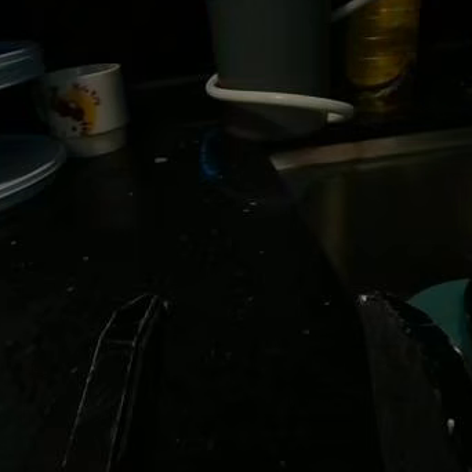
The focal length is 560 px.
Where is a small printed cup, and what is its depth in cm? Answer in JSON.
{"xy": [80, 98], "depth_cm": 51.9}
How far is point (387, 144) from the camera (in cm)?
54.3
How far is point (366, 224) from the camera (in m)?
0.52
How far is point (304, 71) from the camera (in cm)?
50.1
